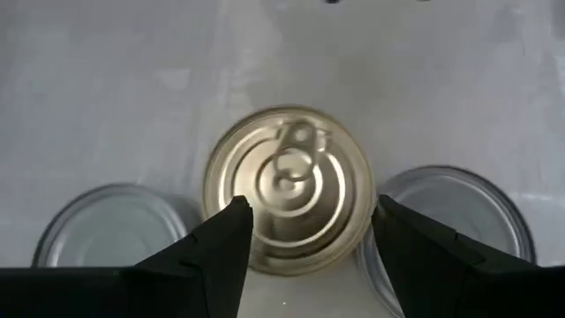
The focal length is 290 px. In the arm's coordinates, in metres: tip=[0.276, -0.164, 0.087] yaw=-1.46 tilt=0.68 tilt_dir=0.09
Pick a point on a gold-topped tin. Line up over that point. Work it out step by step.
Gold-topped tin: pixel (290, 187)
Where the gripper would land: (304, 223)
Error right in the image ≈ -0.008 m
Error up in the image ≈ 0.019 m
Image right, in the arm's axes = (cos(yaw), sin(yaw)) = (cos(-1.46), sin(-1.46)) = (0.111, -0.994)
Image up, in the arm's axes = (-sin(yaw), cos(yaw)) = (0.994, 0.111)
Move = error right × image right + error up × image up = -0.008 × (0.111, -0.994) + 0.019 × (0.994, 0.111) = (0.018, 0.010) m
New position = tip + move = (0.276, -0.164) + (0.018, 0.010) = (0.294, -0.154) m
Length of the move = √(0.018² + 0.010²) = 0.021 m
Lined up before the move (within 0.02 m)? 0.021 ≥ 0.02, so no
